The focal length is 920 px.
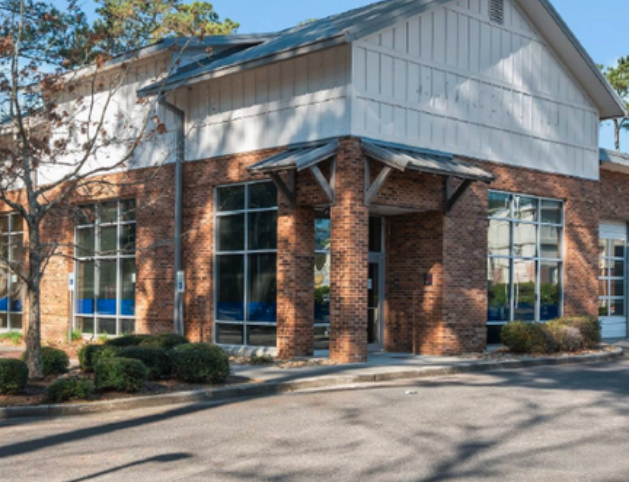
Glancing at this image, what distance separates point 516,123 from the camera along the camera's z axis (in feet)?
72.2

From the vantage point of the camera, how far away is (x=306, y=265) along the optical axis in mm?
19243

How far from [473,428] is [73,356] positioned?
13096 mm

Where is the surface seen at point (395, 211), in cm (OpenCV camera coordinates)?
(180, -65, 2027)

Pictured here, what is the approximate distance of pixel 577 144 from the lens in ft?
78.7

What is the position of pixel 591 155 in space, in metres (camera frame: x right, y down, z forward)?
(7.53, -2.33, 24.48)

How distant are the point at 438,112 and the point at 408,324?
4744mm

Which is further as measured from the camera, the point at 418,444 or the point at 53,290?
the point at 53,290

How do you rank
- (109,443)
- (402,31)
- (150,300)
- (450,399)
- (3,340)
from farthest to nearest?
1. (3,340)
2. (150,300)
3. (402,31)
4. (450,399)
5. (109,443)

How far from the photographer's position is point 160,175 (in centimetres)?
2280

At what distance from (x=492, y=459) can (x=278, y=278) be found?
1066 centimetres

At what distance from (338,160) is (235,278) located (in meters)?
4.35

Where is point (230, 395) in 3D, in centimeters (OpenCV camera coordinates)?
(-127, 236, 1422)

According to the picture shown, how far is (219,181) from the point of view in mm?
21282

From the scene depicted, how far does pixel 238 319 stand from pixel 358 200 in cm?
457

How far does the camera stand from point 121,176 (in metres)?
24.2

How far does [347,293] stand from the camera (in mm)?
18076

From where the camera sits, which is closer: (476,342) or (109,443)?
(109,443)

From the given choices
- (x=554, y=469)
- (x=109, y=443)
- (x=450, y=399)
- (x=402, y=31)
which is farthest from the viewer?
(x=402, y=31)

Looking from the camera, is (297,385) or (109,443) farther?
(297,385)

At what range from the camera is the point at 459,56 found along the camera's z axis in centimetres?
2056

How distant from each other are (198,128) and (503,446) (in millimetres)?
14026

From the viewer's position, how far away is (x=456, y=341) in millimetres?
19839
